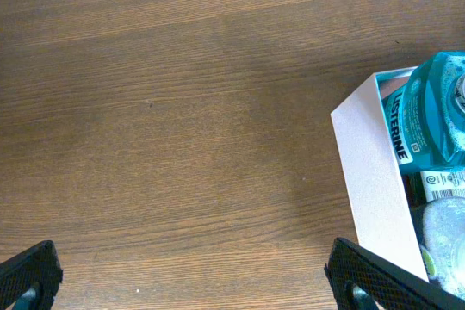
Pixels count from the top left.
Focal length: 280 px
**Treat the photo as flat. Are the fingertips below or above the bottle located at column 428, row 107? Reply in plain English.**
The fingertips appear below the bottle located at column 428, row 107 in the photo.

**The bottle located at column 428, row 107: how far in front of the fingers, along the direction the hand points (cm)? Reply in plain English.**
10.5 centimetres ahead.

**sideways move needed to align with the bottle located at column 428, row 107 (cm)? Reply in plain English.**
About 15.2 centimetres right, I think.

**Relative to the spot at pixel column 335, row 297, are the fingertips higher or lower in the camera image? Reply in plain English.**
In the camera image, the fingertips appear higher than the spot at pixel column 335, row 297.

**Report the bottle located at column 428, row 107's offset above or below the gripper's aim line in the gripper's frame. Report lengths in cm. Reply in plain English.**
Approximately 2.1 centimetres up.

